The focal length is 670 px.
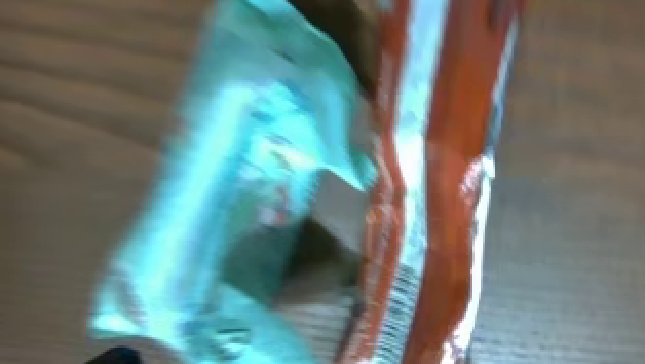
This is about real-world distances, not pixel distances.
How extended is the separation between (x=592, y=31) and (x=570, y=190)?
50 mm

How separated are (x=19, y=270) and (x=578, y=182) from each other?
196 mm

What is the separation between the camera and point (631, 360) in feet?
0.701

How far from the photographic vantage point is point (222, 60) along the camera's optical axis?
0.611 ft

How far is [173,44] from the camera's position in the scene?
22.5cm

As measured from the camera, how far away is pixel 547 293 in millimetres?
215

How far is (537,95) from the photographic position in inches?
7.96

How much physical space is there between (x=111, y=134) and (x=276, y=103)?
3.30 inches

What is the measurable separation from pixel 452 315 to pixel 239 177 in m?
0.071

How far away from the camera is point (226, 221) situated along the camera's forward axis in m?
0.185

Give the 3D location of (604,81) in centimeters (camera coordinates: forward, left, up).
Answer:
(19.7, -8.8, 3.1)

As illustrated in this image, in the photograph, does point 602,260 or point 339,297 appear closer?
point 602,260

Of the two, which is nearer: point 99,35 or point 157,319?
point 157,319

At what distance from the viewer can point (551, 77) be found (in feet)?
0.657

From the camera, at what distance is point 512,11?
17.4cm

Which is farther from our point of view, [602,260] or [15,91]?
[15,91]

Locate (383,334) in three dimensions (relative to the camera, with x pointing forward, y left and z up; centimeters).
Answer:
(19.8, -1.8, -4.5)

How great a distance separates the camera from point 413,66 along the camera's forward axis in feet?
0.587

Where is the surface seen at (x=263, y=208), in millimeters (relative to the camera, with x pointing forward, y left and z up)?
(208, 17, -8)

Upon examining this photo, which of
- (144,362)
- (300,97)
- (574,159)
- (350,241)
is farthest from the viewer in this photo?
(144,362)

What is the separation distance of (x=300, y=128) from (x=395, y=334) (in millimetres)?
68

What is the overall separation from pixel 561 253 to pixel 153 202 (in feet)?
0.415

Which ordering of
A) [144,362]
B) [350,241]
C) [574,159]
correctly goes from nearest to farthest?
[574,159]
[350,241]
[144,362]
